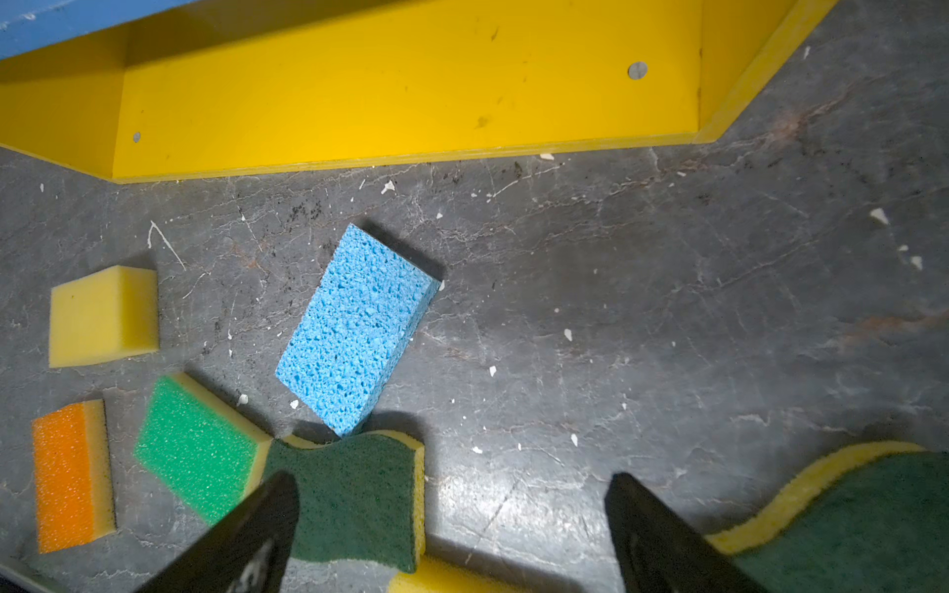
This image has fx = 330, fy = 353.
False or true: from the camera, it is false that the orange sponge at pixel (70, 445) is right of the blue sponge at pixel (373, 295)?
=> true
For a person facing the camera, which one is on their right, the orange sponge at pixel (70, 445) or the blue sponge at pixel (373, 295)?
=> the orange sponge
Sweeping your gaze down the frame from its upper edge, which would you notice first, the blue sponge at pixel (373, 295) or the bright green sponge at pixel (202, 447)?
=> the blue sponge
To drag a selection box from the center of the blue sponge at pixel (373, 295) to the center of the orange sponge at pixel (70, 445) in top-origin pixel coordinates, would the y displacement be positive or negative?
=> positive
